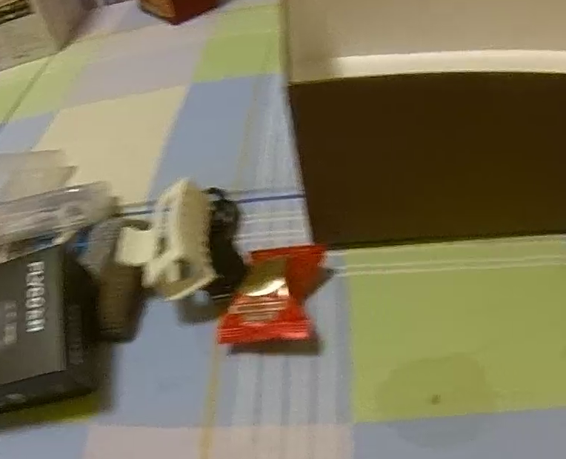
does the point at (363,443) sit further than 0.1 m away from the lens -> Yes
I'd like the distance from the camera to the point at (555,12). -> Approx. 0.465 m
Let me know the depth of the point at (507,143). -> Approx. 0.290 m
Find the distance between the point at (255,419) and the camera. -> Approx. 0.276 m
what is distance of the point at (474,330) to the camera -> Approx. 0.297 m
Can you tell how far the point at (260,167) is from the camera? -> Approx. 0.423 m
